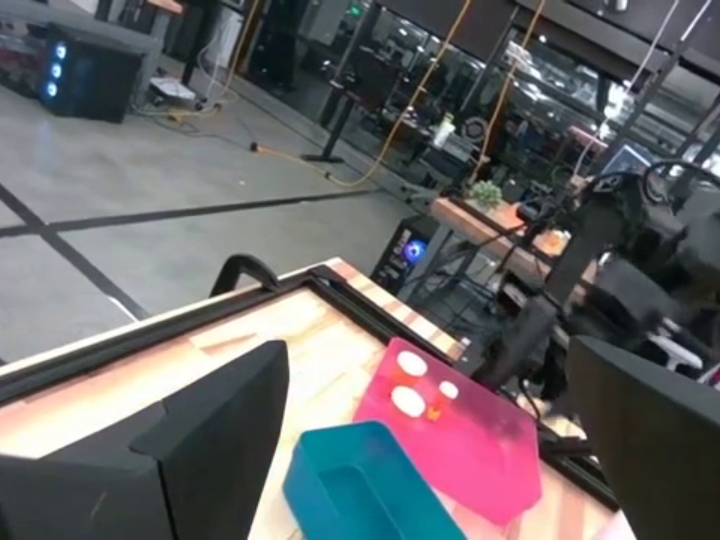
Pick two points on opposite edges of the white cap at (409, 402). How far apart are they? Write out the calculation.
Real size ≈ 4.8 cm
Edges: (394, 388), (421, 414)
Apparent size = sqrt((421 - 394)^2 + (414 - 388)^2) = 37 px
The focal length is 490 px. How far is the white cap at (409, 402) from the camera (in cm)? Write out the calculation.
Depth = focal length * real size / apparent size = 490 * 4.8 / 37 = 63.6 cm
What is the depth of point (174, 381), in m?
0.561
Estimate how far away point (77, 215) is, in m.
2.252
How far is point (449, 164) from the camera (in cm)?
385.2
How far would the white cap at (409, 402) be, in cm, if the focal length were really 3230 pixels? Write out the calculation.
Depth = focal length * real size / apparent size = 3230 * 4.8 / 37 = 419.0 cm
